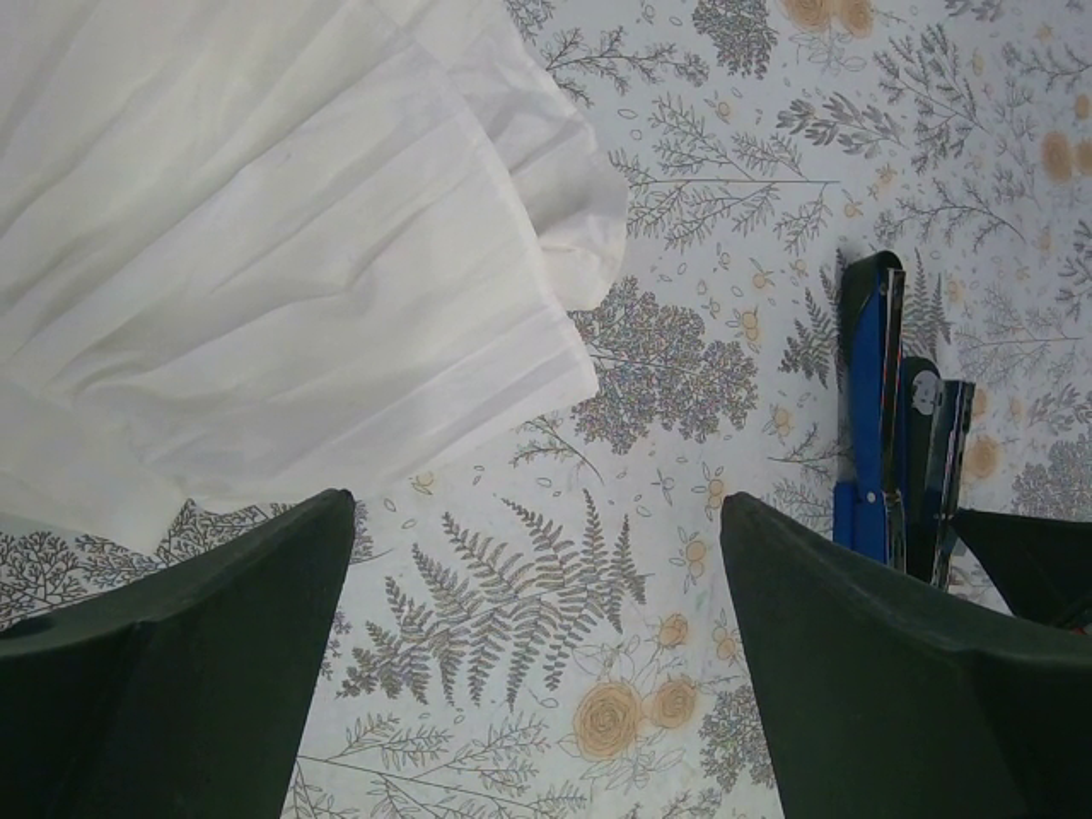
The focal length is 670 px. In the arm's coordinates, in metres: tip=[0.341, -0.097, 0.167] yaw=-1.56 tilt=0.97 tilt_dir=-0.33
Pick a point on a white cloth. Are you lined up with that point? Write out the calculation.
White cloth: pixel (278, 282)
Going straight down, the gripper lands at: (400, 469)
Gap right in the picture ≈ -0.045 m
Gap up in the picture ≈ 0.070 m
Picture right, in the arm's axes = (cos(yaw), sin(yaw)) = (cos(-1.56), sin(-1.56)) = (0.011, -1.000)
Picture up, in the arm's axes = (-sin(yaw), cos(yaw)) = (1.000, 0.011)
Move = gap right × picture right + gap up × picture up = -0.045 × (0.011, -1.000) + 0.070 × (1.000, 0.011) = (0.070, 0.046) m
Goal = tip + move = (0.341, -0.097) + (0.070, 0.046) = (0.411, -0.051) m
Length of the move = √(0.070² + 0.046²) = 0.084 m
Lined up (within 0.02 m)? 0.084 ≥ 0.02, so no
